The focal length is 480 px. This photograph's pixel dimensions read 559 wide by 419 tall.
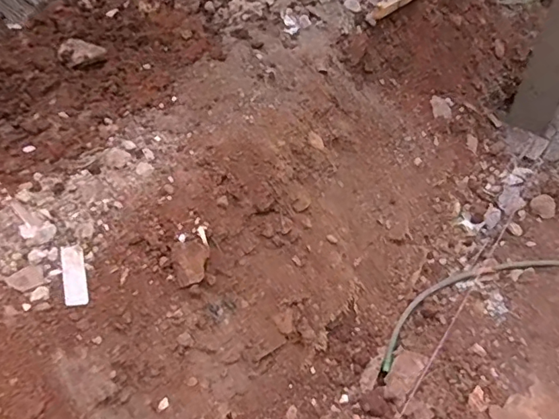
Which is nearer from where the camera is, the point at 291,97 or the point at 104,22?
the point at 291,97

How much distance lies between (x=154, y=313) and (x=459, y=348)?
0.906 metres

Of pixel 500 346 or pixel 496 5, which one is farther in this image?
pixel 496 5

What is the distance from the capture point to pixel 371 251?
1.590m

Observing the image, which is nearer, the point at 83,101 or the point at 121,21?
the point at 83,101

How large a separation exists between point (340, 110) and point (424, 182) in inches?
16.02

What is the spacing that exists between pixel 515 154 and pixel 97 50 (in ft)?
5.344

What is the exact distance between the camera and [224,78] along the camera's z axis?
1502 mm

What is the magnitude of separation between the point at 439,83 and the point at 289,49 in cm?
71.6

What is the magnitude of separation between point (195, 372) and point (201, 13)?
1.213 metres

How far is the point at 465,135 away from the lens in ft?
6.270

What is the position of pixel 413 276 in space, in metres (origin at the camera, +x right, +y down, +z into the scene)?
(0.447, 0.223, 1.593)

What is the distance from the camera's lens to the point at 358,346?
1437 mm

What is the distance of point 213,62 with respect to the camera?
5.068ft

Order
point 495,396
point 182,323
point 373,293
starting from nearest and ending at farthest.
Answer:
point 182,323
point 495,396
point 373,293

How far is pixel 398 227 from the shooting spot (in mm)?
1647

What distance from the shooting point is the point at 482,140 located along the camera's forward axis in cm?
197.9

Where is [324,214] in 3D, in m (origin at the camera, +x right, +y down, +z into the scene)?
(0.140, 0.016, 1.506)

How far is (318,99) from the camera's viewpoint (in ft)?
5.232

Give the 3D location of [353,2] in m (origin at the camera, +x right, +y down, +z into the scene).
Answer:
(0.291, -0.818, 1.897)

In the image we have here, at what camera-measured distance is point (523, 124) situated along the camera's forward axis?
6.817 feet

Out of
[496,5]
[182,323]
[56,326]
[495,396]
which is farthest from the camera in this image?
[496,5]

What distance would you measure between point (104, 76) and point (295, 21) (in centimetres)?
69.6
